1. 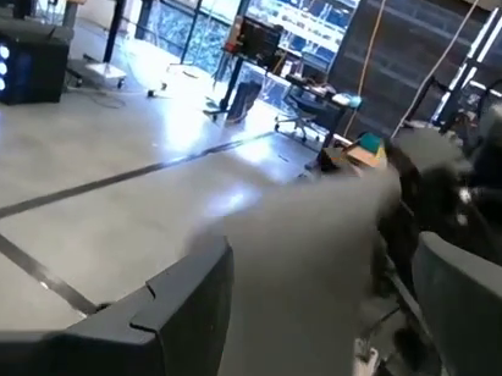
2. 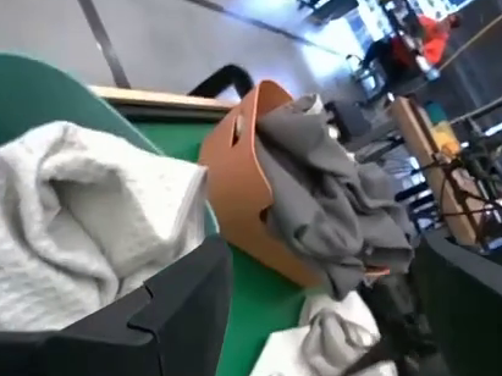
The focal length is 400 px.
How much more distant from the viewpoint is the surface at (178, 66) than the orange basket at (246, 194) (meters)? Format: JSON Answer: {"answer_m": 1.67}
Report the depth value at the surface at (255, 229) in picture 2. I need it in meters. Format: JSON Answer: {"answer_m": 0.43}
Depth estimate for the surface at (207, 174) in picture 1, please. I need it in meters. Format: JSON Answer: {"answer_m": 3.20}
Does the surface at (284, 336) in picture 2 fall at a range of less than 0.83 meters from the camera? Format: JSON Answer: {"answer": true}
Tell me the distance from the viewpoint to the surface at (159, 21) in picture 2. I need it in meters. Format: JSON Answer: {"answer_m": 2.11}
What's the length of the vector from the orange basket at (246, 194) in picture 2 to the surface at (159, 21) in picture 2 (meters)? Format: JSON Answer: {"answer_m": 1.99}
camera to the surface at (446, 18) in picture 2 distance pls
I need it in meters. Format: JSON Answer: {"answer_m": 3.71}
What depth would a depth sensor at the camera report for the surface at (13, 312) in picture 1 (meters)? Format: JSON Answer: {"answer_m": 1.58}
